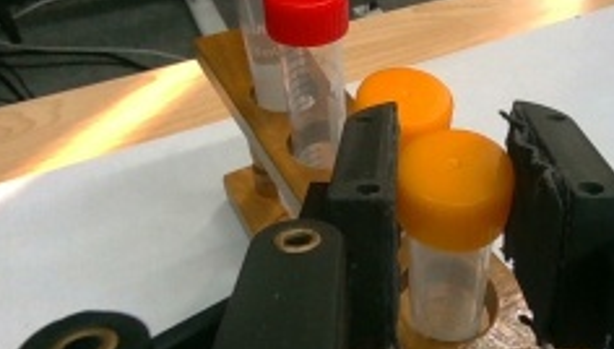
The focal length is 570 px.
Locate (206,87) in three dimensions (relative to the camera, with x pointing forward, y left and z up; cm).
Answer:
(37.5, 6.2, 5.7)

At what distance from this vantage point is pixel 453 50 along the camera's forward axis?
0.390 meters

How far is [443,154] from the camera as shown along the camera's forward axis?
90mm

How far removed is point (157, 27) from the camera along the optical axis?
5.375 ft

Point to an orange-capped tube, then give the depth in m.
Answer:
(404, 97), 0.104 m

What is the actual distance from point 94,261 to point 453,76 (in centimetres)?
21.5

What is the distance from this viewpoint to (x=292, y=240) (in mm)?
72

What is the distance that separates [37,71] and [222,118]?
4.380 ft

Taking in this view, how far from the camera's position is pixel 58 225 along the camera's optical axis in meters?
0.275

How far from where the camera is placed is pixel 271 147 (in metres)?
0.171

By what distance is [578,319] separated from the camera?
77 millimetres

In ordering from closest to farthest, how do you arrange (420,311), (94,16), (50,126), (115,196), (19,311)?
(420,311), (19,311), (115,196), (50,126), (94,16)

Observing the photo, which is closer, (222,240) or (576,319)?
(576,319)

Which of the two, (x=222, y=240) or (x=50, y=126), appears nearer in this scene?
(x=222, y=240)

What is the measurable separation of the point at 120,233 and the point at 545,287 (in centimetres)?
22.2

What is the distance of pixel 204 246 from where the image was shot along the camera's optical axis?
0.851 ft

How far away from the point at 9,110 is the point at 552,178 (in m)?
0.365

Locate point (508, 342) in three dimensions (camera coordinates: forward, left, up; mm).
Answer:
(119, -44, -36)
